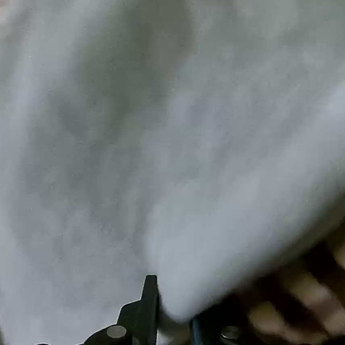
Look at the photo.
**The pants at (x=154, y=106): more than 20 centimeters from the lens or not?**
nope

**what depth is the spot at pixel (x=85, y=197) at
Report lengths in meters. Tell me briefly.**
The camera is separated from the spot at pixel (x=85, y=197) by 0.125 meters.

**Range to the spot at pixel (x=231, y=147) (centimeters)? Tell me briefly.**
In camera coordinates, the spot at pixel (x=231, y=147) has a depth of 9.2 centimeters.

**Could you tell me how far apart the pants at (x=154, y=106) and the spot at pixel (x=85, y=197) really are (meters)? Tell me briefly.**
The pants at (x=154, y=106) and the spot at pixel (x=85, y=197) sit about 0.058 meters from each other.

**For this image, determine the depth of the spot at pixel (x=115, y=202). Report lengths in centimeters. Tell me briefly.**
From the viewpoint of this photo, the spot at pixel (x=115, y=202) is 11.9 centimeters away.

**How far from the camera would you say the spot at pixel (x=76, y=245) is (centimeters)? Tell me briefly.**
The camera sees the spot at pixel (x=76, y=245) at a depth of 12.8 centimeters.

